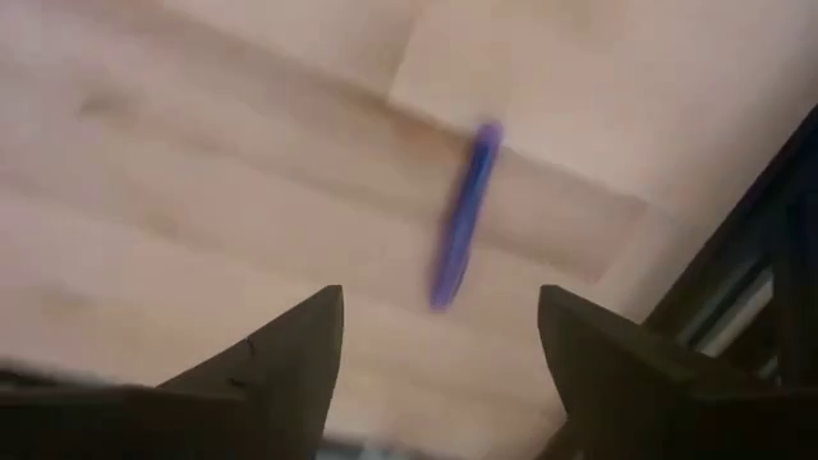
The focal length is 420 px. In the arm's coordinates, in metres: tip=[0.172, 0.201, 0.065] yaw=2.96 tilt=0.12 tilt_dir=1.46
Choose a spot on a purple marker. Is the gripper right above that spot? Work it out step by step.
Purple marker: at (463, 217)
Spot straight below the gripper: (428, 184)
Gap right in the image: about 0.016 m
Gap up in the image: about -0.015 m
Image right, in the arm's axes = (cos(yaw), sin(yaw)) = (cos(2.96), sin(2.96)) = (-0.984, 0.181)
Image up, in the arm's axes = (-sin(yaw), cos(yaw)) = (-0.181, -0.984)
Move = gap right * image right + gap up * image up = 0.016 * (-0.984, 0.181) + (-0.015) * (-0.181, -0.984) = (-0.013, 0.018) m
Target = tip + move = (0.172, 0.201) + (-0.013, 0.018) = (0.159, 0.219) m
Length of the move = sqrt((-0.013)^2 + 0.018^2) = 0.022 m
Lined up (within 0.02 m)? 0.022 >= 0.02, so no
